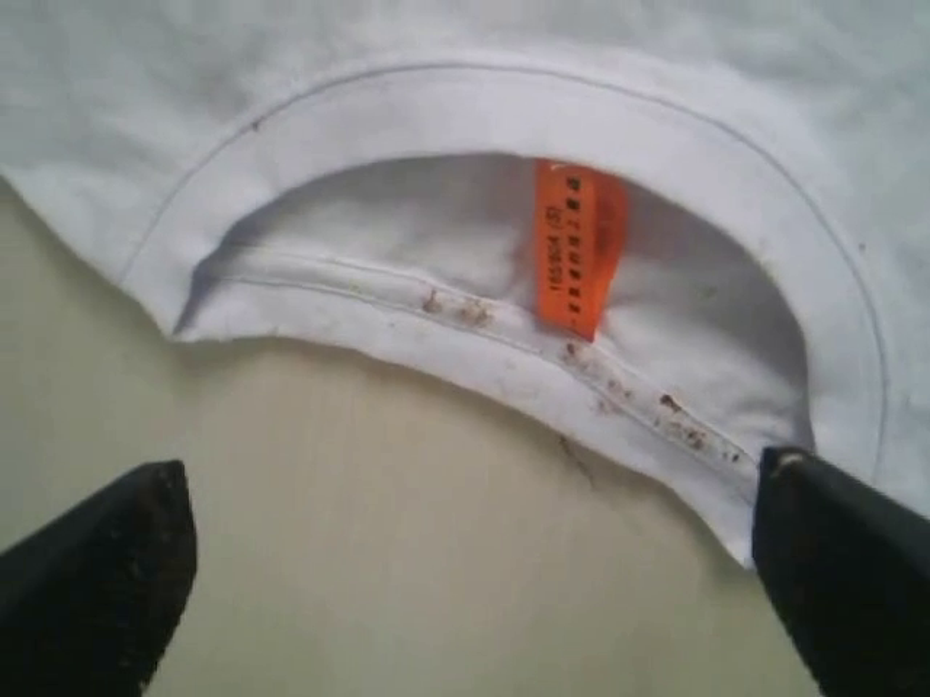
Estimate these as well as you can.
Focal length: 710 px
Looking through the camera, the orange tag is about 6 inches away.
